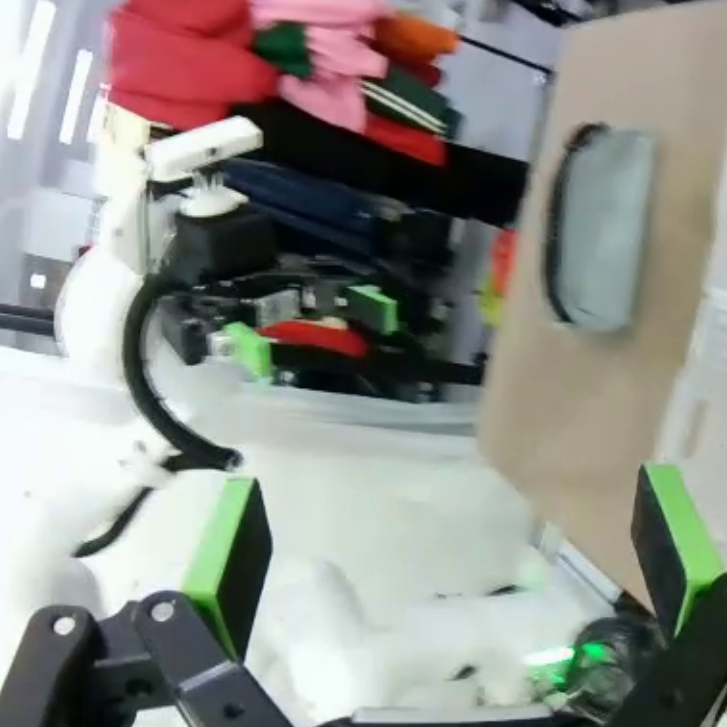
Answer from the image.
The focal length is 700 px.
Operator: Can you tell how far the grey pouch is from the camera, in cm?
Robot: about 70.5 centimetres
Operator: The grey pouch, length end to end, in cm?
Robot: about 20.7 centimetres
